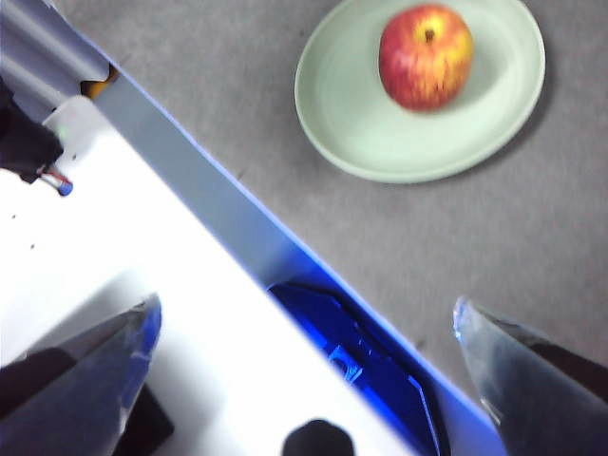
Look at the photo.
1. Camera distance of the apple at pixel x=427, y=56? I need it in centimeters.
It's 30.5 centimeters away.
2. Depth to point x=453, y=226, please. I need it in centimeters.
The depth is 33.1 centimeters.
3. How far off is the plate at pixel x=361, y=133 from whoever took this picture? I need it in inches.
Estimated at 14.8 inches.
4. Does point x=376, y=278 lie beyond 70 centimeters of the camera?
No
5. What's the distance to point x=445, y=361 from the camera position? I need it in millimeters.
Looks like 306 millimeters.
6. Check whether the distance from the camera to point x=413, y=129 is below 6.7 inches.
No
